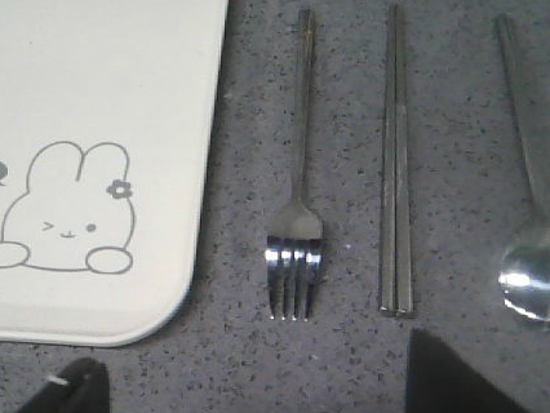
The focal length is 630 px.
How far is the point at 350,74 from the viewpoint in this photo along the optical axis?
34.0 centimetres

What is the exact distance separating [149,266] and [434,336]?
0.409 ft

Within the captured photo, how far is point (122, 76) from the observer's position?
33.4 cm

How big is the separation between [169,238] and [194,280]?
0.024 metres

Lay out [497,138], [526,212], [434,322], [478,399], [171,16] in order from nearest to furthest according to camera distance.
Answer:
[478,399], [434,322], [526,212], [497,138], [171,16]

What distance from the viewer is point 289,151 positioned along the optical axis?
312mm

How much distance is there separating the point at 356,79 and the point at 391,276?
11.5 cm

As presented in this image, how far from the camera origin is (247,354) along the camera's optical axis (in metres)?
0.259

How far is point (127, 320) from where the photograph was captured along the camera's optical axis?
264 millimetres

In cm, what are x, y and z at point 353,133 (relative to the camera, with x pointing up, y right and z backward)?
(3.6, 3.9, -31.9)

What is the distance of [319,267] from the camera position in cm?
27.7

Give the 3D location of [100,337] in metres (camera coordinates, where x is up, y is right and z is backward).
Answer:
(-0.052, -0.070, -0.250)

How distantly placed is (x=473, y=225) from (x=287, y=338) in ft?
0.331

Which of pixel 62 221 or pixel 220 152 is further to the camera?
pixel 220 152

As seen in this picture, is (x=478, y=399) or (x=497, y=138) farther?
(x=497, y=138)

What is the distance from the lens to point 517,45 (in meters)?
0.351

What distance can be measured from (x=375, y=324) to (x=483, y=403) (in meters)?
0.177

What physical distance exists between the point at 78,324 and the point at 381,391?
12.7 cm

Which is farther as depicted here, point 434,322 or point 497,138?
point 497,138

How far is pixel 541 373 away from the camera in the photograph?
0.845 ft

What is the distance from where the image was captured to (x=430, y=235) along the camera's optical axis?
0.949 feet

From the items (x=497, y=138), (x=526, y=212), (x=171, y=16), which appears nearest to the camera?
(x=526, y=212)

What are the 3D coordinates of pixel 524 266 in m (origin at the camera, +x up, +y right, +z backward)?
(-0.026, 0.108, -0.281)
